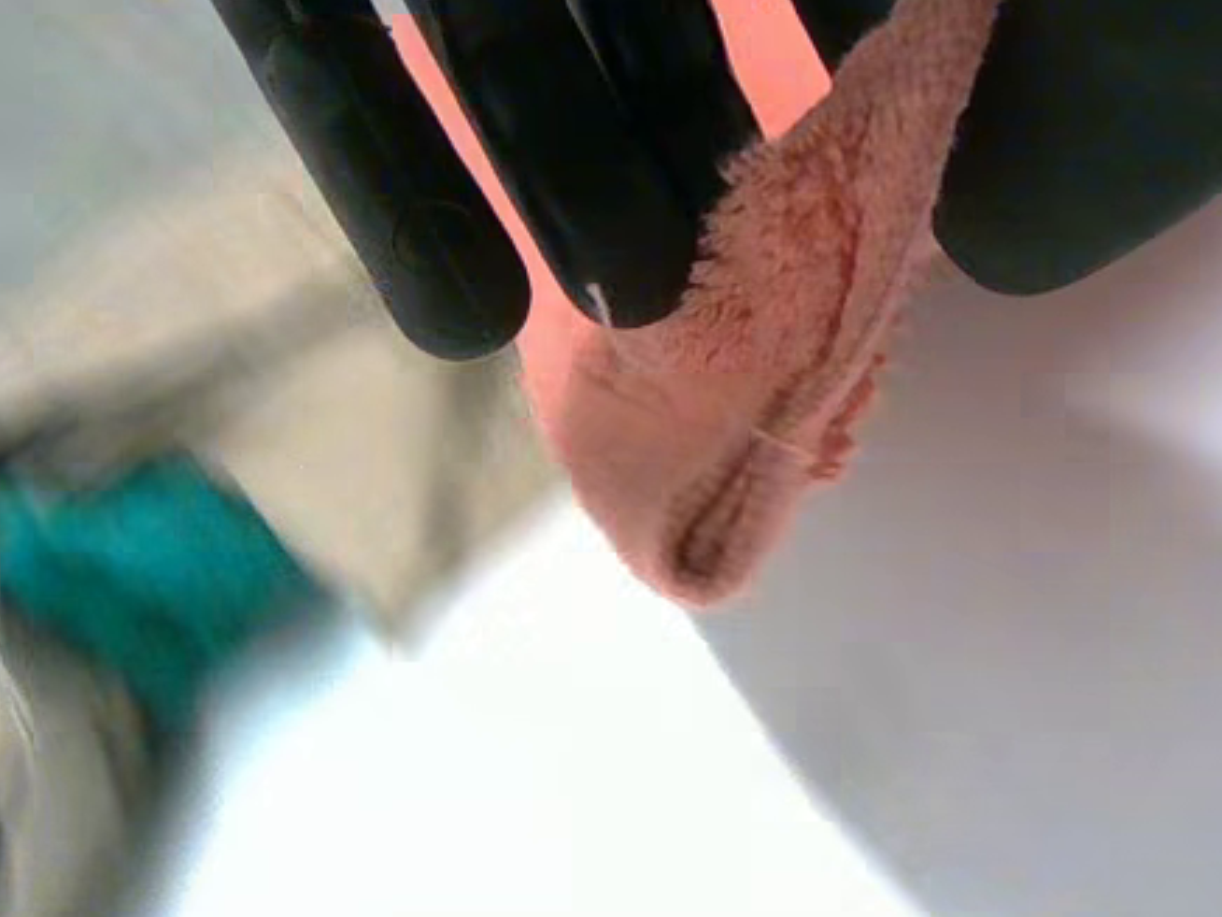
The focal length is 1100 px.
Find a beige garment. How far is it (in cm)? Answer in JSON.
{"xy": [220, 329], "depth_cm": 32.4}
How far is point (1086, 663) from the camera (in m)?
0.173
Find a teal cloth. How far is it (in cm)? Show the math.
Position in the image: (155, 573)
Edges: (60, 636), (215, 481)
Size in pixels = sqrt((215 - 60)^2 + (636 - 481)^2) = 219 px
Physical size ≈ 6.0 cm
Depth = focal length * physical size / size in pixels = 1100 * 6.0 / 219 = 30.1 cm
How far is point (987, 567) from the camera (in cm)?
19.4
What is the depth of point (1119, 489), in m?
0.189
